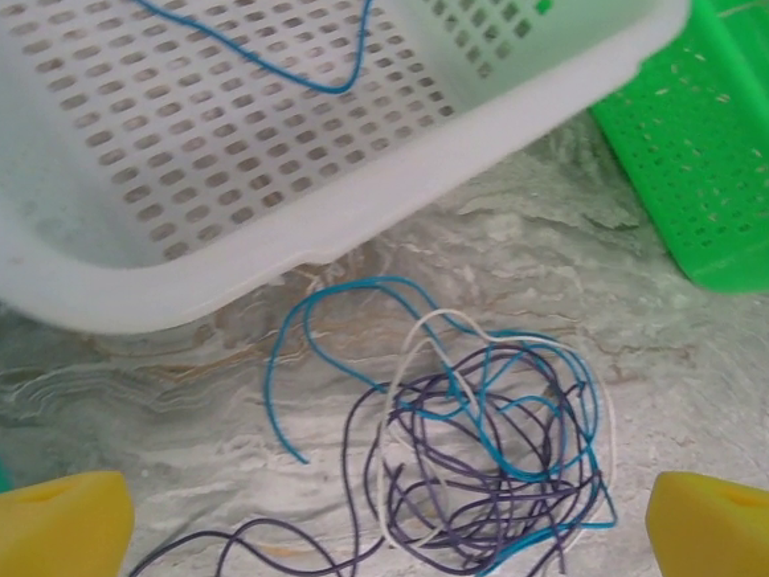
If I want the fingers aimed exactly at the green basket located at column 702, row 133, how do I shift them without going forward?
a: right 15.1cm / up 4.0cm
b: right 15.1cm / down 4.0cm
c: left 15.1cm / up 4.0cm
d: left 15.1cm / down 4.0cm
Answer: a
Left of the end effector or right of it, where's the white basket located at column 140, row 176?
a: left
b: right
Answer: a
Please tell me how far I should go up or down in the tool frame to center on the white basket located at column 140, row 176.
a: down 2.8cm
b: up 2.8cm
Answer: b
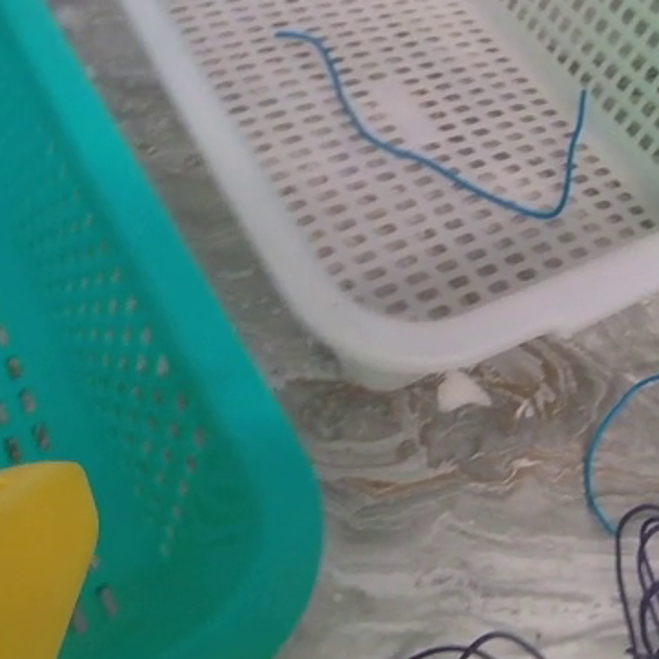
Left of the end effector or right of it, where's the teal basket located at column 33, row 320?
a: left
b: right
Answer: a
